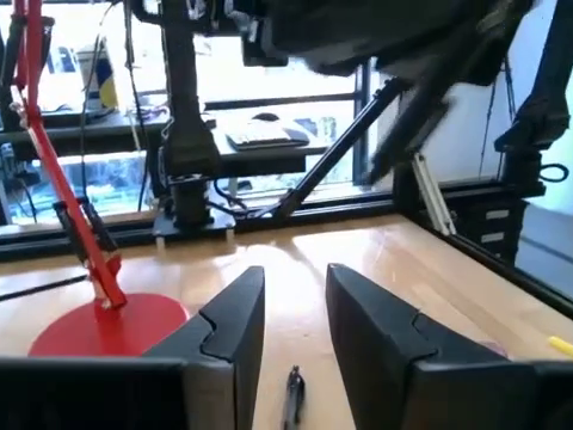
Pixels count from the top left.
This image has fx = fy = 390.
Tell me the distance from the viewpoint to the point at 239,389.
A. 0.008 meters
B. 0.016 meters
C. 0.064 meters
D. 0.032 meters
C. 0.064 meters
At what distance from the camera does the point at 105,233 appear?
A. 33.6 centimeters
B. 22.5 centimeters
A. 33.6 centimeters
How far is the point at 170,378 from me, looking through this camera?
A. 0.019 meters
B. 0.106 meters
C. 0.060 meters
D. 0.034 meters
D. 0.034 meters
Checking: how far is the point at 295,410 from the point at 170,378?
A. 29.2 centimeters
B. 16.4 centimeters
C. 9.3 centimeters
A. 29.2 centimeters
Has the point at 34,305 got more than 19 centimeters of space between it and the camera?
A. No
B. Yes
B. Yes
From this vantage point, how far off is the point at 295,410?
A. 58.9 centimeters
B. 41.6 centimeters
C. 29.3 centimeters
C. 29.3 centimeters
